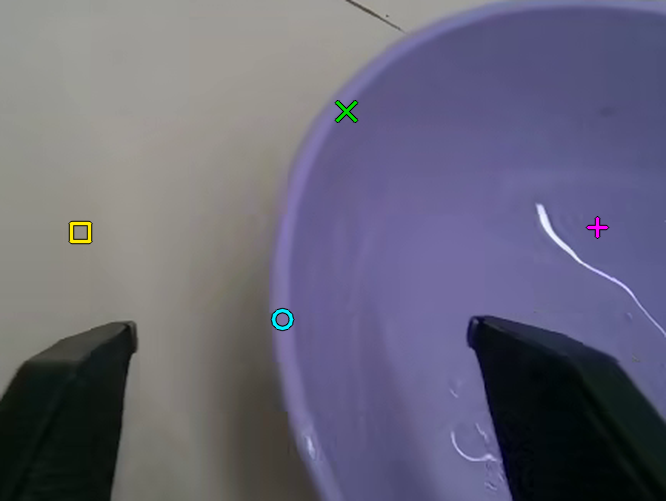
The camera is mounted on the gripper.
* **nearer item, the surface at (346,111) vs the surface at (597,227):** the surface at (346,111)
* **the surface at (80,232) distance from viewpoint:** 14.7 cm
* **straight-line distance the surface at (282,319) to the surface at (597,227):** 10.0 cm
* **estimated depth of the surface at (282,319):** 8.8 cm
